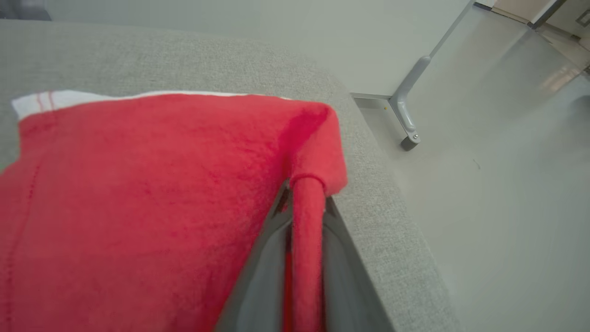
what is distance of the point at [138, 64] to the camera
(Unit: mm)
186

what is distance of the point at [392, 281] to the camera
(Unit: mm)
146

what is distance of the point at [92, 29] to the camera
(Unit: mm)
201

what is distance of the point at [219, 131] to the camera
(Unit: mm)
137

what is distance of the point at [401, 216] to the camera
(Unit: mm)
178

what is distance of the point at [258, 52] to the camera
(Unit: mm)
252

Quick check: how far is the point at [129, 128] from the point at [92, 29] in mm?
161

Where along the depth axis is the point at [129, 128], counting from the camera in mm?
124

